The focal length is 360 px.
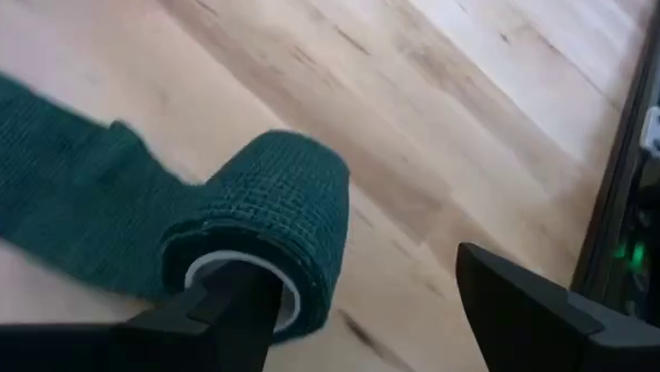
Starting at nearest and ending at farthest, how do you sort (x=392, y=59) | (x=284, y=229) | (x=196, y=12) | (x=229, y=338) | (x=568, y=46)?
(x=229, y=338) → (x=284, y=229) → (x=196, y=12) → (x=392, y=59) → (x=568, y=46)

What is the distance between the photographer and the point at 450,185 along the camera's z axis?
0.608ft

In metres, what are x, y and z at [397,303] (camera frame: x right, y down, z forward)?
(0.029, 0.051, 0.151)

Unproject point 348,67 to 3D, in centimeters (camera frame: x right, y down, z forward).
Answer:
(1.0, -6.3, 19.0)

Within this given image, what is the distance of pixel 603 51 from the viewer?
303mm

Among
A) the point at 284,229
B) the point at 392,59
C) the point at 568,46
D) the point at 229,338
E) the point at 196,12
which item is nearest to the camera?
the point at 229,338

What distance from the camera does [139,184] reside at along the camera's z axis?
0.127 metres

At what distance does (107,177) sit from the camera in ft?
0.406

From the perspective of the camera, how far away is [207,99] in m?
0.155

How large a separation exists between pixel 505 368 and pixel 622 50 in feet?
1.213

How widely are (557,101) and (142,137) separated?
0.865ft

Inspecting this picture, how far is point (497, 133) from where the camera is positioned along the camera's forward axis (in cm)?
21.4

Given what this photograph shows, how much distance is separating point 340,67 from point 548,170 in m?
0.145

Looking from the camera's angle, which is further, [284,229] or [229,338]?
[284,229]

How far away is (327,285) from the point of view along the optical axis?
0.300 ft

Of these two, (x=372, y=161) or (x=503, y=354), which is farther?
(x=372, y=161)

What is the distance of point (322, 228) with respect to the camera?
0.095 m

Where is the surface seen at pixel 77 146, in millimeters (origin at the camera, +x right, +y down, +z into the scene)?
(-89, -14, 127)

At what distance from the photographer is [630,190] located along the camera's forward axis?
204 mm

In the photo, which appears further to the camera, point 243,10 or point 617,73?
point 617,73

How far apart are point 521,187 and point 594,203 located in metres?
0.062

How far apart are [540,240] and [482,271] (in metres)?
0.135

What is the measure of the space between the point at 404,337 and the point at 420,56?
0.159m
